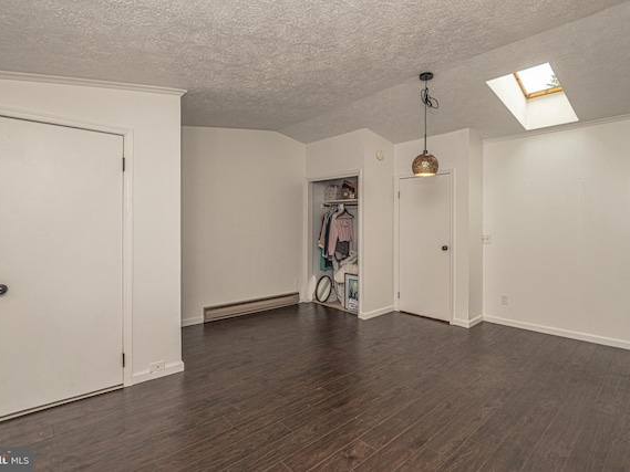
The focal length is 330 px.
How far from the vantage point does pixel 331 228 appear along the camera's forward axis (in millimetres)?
5226

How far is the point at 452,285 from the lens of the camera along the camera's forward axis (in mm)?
4383

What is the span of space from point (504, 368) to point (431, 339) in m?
0.85

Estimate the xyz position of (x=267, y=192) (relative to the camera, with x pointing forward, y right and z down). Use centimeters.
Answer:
(509, -75, -68)

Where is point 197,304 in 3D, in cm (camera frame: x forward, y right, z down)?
(439, -160, 93)

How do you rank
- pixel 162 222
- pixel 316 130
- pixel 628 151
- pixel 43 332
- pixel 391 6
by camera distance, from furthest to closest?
pixel 316 130
pixel 628 151
pixel 162 222
pixel 43 332
pixel 391 6

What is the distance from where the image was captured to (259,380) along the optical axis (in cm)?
280

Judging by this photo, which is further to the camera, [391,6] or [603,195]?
[603,195]

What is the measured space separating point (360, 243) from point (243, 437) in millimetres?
2970

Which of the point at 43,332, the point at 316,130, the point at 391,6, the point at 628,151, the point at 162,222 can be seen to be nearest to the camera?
the point at 391,6

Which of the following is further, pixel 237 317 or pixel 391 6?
pixel 237 317

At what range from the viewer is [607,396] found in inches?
102

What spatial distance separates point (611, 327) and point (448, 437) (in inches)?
114

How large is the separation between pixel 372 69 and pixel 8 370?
11.8ft

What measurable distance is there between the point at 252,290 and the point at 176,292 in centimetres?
203

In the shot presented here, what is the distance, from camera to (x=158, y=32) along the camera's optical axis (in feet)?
6.73

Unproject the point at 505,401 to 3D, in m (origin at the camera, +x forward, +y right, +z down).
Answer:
(2.50, 1.45, 1.27)

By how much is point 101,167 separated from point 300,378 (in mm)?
2422

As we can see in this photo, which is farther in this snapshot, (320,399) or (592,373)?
(592,373)

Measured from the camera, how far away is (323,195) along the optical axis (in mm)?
5807

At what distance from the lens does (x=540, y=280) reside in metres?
4.13

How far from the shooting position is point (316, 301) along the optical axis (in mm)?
5579

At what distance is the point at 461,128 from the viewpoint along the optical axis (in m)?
4.24
